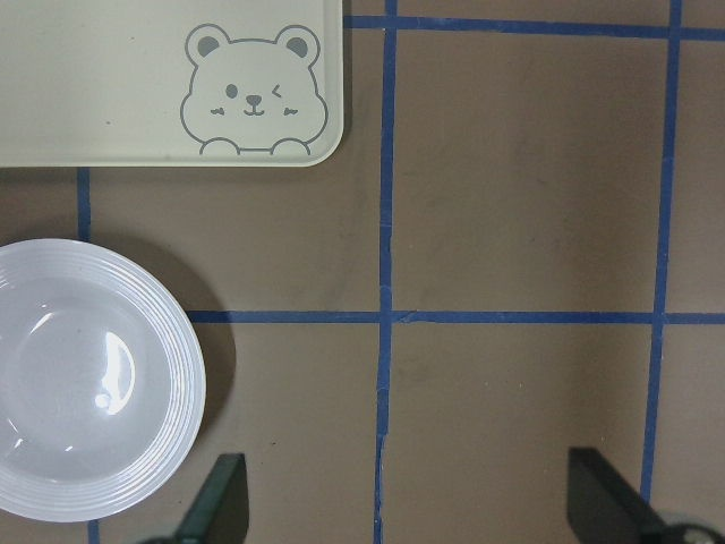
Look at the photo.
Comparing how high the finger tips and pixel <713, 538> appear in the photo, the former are higher.
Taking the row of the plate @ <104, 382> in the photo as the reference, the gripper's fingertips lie below it.
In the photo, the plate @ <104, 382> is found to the left of the gripper.
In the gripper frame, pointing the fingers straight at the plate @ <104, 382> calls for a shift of 22.6 cm to the left and 6.2 cm down.
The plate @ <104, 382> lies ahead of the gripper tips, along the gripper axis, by 26.4 cm.
